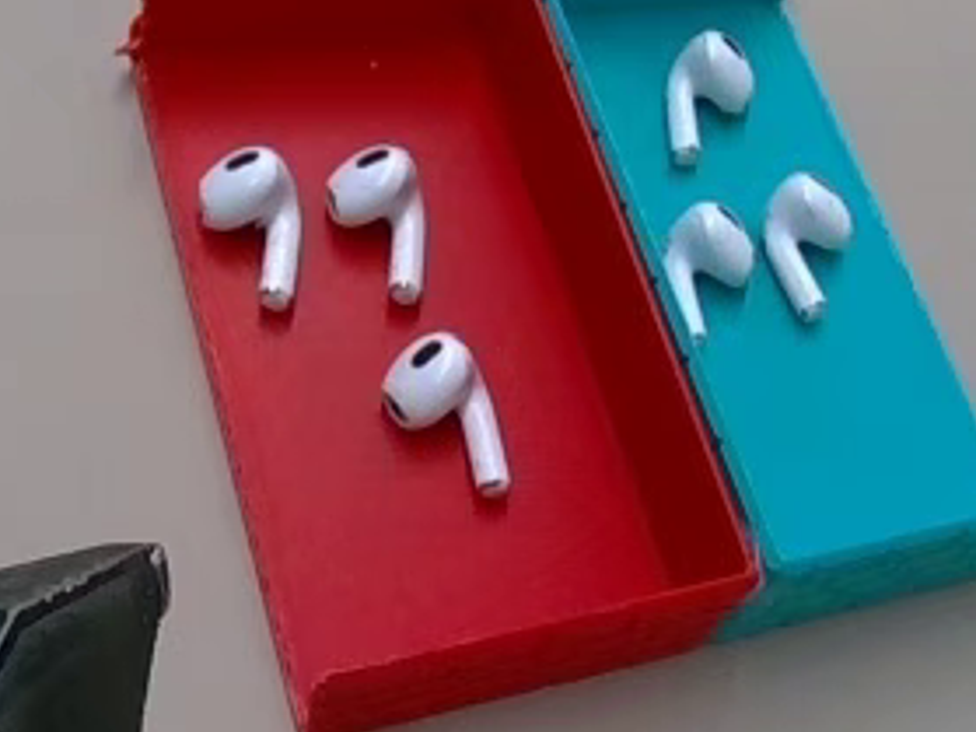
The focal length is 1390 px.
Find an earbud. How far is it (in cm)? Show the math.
Position in the image: (432, 376)
Opposite edges: (401, 354), (505, 458)
Size in pixels = √((505 - 401)² + (458 - 354)²) = 147 px
True size ≈ 2.6 cm
Distance from the camera = focal length · true size / size in pixels = 1390 · 2.6 / 147 = 24.6 cm
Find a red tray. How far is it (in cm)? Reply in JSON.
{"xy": [316, 40], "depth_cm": 28.0}
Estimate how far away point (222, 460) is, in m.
0.243
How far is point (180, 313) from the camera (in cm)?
25.3
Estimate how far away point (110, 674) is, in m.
0.092
